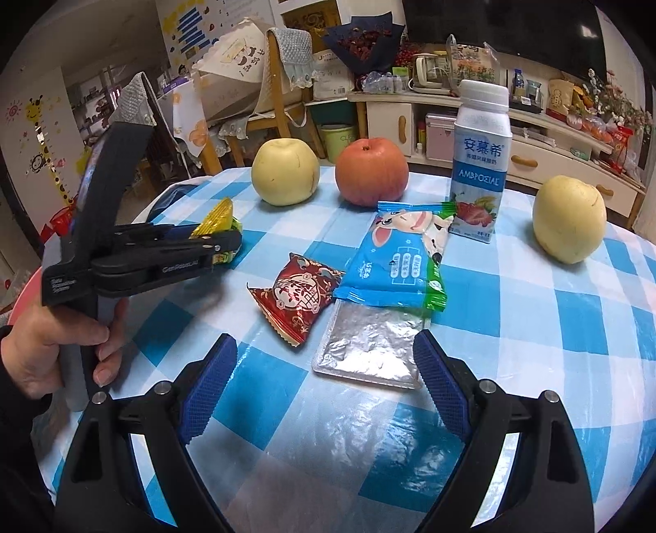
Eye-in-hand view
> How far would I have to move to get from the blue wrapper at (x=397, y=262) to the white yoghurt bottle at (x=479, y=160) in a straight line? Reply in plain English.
Close to 10.4 cm.
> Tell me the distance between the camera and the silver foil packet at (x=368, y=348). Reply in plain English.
13.7 cm or so.
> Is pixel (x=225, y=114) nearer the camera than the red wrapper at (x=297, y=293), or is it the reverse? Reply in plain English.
The red wrapper at (x=297, y=293), I think.
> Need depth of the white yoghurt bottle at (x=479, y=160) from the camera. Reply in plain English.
Depth: 15.0 cm.
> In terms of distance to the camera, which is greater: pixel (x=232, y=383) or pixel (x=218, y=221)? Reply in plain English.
pixel (x=218, y=221)
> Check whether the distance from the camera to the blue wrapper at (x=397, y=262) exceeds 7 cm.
Yes.
